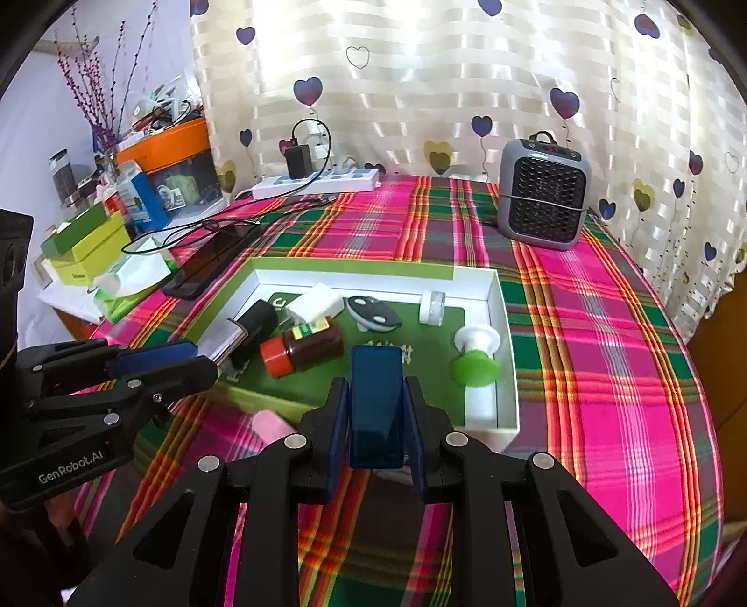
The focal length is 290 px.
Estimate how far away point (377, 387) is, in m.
0.113
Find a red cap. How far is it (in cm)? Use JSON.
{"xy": [278, 365], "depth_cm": 18.5}
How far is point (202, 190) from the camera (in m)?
0.512
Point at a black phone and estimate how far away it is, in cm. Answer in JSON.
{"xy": [190, 281], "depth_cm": 30.3}
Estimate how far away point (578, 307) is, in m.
0.232
